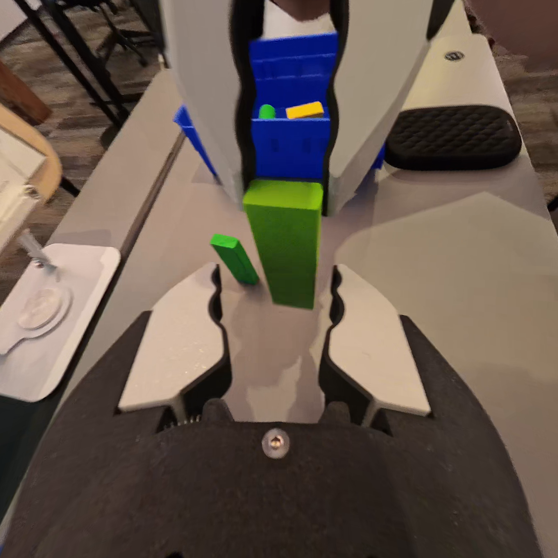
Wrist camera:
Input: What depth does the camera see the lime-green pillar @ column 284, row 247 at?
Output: 10.5 cm.
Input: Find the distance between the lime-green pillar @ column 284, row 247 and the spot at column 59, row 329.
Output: 39.3 cm.
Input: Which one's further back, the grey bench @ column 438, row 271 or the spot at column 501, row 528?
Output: The grey bench @ column 438, row 271.
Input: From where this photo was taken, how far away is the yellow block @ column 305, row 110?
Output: 40.9 cm.
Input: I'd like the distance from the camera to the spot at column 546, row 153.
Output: 117.8 cm.
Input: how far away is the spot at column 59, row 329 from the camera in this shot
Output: 32.9 cm.
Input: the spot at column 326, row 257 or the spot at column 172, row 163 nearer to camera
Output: The spot at column 326, row 257.
